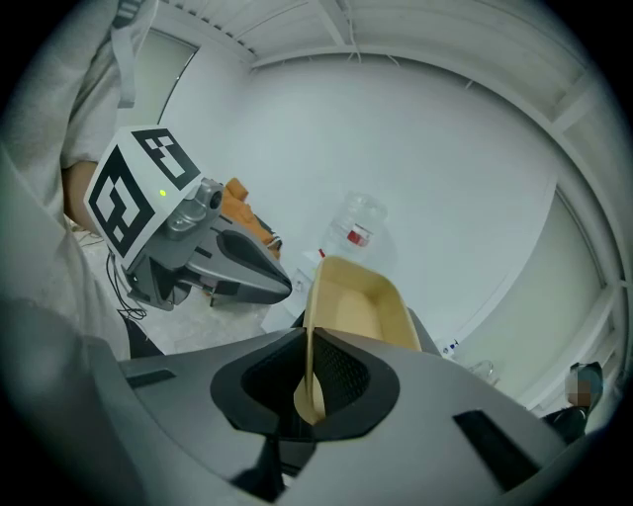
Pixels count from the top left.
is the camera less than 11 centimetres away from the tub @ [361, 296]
No
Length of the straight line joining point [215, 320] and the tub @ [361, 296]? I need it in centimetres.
Around 128.0 centimetres.
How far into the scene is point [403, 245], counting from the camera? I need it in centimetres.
Point [403, 245] sits about 89.6 centimetres away.
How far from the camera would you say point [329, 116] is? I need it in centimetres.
The camera is 101.5 centimetres from point [329, 116].
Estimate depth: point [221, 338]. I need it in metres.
Estimated at 0.922 metres.
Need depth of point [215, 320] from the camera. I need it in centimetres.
About 100.4 centimetres.
